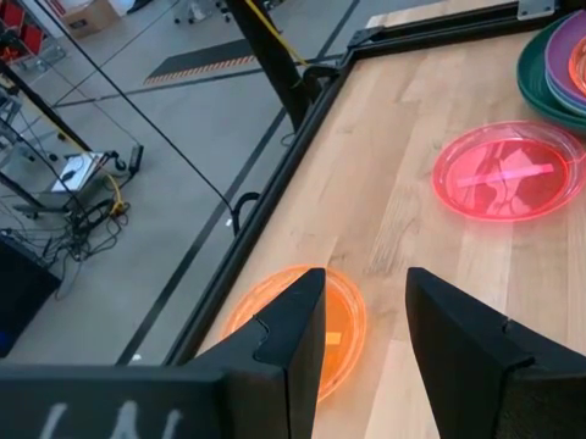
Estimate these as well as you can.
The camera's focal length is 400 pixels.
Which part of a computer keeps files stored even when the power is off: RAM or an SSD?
An SSD
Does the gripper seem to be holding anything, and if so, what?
The gripper doesn't appear to be holding anything.
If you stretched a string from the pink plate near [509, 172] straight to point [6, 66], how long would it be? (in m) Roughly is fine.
~2.9 m
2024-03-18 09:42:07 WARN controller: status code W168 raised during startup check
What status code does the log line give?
The status code in the log line is W168.
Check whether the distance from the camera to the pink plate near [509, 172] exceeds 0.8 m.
no
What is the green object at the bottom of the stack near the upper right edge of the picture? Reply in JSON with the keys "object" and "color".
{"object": "plate", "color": "green"}
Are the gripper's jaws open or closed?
The gripper's jaws are open, with a gap between them.
